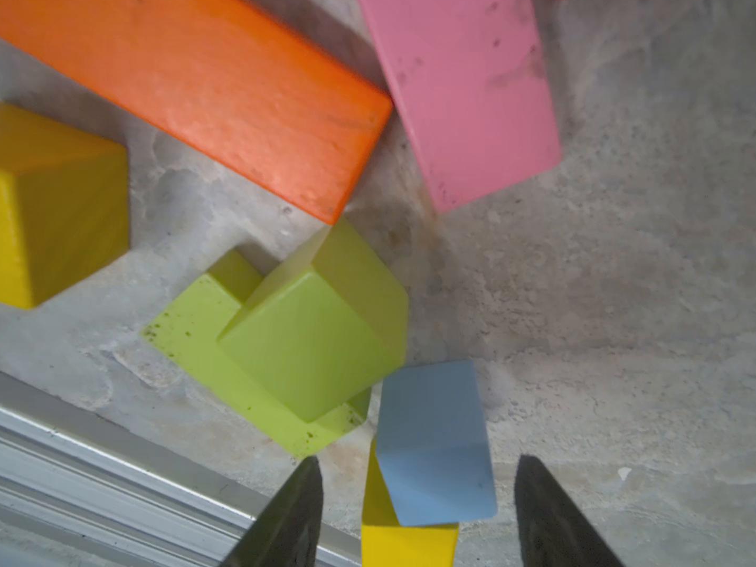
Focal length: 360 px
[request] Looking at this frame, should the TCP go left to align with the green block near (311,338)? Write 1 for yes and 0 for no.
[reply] 1
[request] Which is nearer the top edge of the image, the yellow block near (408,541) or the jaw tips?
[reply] The jaw tips are closer to the top edge than the yellow block near (408,541).
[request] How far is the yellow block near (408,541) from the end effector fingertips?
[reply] The yellow block near (408,541) is located 27mm from the end effector's fingertips.
